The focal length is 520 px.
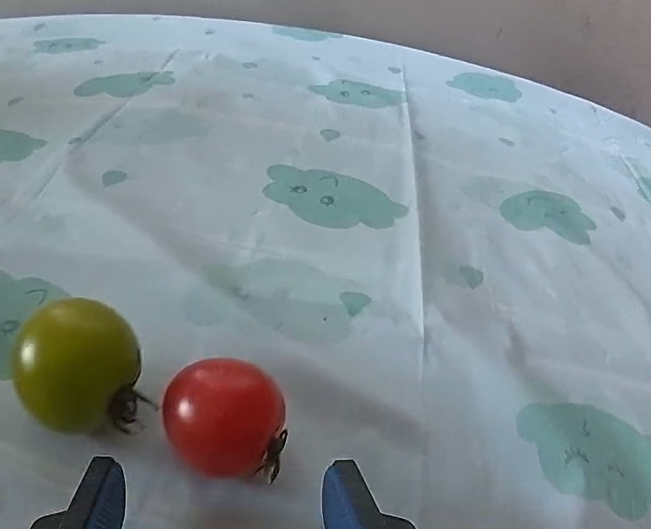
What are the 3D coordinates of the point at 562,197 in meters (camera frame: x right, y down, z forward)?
(0.140, -0.042, 0.281)

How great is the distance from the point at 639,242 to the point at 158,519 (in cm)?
28.5

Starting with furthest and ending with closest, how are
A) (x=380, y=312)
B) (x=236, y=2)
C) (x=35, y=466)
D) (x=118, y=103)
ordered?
(x=236, y=2) → (x=118, y=103) → (x=380, y=312) → (x=35, y=466)

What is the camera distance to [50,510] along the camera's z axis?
0.110 meters

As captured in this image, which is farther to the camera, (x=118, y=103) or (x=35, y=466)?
(x=118, y=103)

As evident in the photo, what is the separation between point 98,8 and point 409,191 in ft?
2.057

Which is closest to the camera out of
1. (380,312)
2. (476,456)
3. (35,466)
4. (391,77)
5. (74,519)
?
(74,519)

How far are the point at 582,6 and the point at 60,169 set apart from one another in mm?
651

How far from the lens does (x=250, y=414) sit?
0.120 m

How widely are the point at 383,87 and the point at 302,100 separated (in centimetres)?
7.1

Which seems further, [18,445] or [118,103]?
[118,103]

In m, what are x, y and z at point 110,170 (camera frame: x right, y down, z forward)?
(-0.100, -0.047, 0.229)

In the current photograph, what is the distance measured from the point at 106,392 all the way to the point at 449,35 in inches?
25.24

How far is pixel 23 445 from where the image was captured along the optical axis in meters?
0.122

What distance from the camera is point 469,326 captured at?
0.187m

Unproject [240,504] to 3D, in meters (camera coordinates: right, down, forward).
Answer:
(-0.021, 0.062, 0.123)

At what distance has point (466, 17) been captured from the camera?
60.2 cm

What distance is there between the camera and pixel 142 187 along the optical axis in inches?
8.72

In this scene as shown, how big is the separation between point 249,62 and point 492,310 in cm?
25.6

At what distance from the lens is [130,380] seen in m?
0.125

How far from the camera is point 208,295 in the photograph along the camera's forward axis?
0.580ft

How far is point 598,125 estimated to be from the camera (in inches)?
15.60

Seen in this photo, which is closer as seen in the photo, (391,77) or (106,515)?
(106,515)
